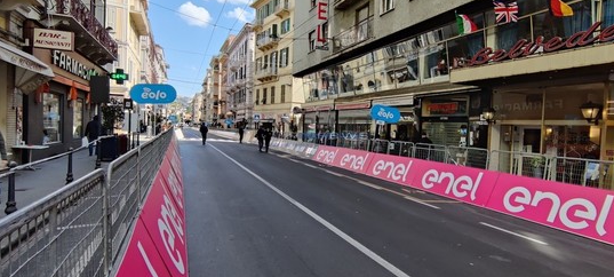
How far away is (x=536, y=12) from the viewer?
44.0ft

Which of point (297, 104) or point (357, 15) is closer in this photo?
point (357, 15)

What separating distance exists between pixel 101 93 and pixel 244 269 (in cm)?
1217

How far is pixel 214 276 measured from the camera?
5.10 metres

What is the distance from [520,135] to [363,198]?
790cm

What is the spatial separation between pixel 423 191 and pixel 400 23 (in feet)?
35.6

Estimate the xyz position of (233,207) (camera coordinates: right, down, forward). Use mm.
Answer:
(-1551, 1478, 9071)

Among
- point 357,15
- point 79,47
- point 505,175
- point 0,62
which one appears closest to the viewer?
point 505,175

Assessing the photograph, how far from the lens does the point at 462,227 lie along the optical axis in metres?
7.91

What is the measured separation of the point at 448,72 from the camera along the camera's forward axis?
1742 cm

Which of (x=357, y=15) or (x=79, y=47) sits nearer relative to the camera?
(x=79, y=47)

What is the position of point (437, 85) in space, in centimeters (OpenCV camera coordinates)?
(568, -231, 1806)

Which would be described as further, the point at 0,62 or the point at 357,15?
the point at 357,15

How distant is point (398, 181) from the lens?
1386cm

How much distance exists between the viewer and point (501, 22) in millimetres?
13992

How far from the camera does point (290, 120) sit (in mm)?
42243

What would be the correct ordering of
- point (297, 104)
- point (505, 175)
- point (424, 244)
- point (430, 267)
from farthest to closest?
point (297, 104), point (505, 175), point (424, 244), point (430, 267)

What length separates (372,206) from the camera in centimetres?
950

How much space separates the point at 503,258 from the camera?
6.04 meters

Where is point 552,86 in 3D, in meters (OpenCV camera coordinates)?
(7.86, -1.66, 13.11)

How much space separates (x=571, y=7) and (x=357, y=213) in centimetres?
925

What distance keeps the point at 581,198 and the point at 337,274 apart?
5838 millimetres

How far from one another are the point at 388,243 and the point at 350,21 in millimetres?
22815
